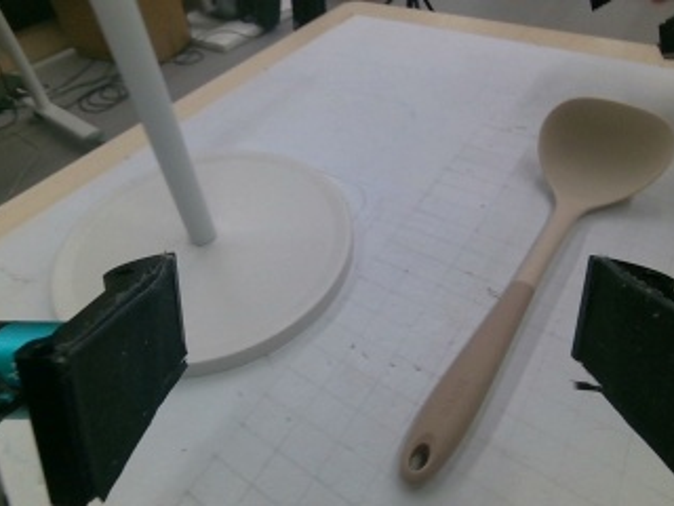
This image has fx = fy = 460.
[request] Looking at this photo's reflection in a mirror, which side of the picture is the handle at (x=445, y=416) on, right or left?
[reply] left
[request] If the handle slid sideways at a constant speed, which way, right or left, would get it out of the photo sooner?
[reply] right
